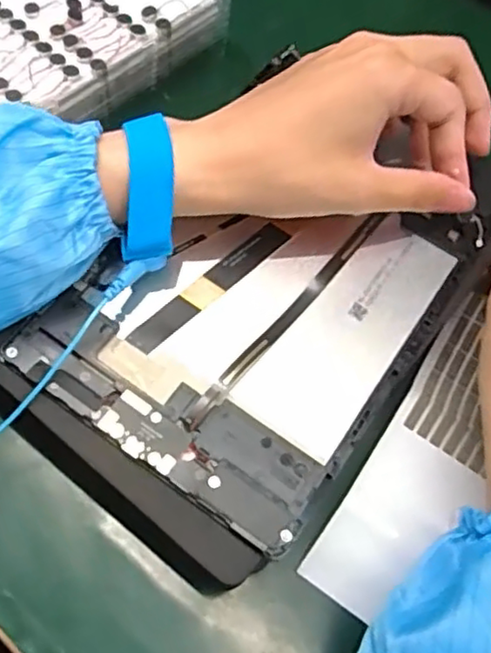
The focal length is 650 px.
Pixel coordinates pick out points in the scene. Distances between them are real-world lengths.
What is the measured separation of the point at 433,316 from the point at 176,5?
24.1cm

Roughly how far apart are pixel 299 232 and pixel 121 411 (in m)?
0.128

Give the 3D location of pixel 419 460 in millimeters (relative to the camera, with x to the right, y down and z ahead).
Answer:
(81, 64, 315)

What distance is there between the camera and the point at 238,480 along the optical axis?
0.873 ft

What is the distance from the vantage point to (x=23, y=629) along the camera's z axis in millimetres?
262

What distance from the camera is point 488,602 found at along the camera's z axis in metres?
0.223

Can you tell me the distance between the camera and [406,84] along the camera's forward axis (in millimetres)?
284

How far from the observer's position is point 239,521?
261 millimetres

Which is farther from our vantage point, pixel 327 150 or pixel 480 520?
pixel 327 150

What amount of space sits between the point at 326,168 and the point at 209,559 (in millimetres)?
170

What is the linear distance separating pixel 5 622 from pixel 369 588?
0.523 feet

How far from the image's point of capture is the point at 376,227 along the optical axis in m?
0.335

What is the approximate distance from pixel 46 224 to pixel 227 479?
0.415 ft

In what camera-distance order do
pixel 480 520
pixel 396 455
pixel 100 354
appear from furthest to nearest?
pixel 396 455 → pixel 100 354 → pixel 480 520

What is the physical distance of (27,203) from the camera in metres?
0.252

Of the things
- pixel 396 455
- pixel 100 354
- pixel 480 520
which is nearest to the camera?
pixel 480 520

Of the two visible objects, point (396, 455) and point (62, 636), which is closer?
point (62, 636)

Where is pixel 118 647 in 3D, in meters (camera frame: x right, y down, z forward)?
(-0.053, 0.136, 0.264)

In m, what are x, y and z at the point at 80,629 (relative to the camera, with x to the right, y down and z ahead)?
(-0.070, 0.130, 0.265)

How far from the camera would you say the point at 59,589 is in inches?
10.68

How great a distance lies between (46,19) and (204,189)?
0.188 m

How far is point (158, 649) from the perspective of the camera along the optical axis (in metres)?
0.265
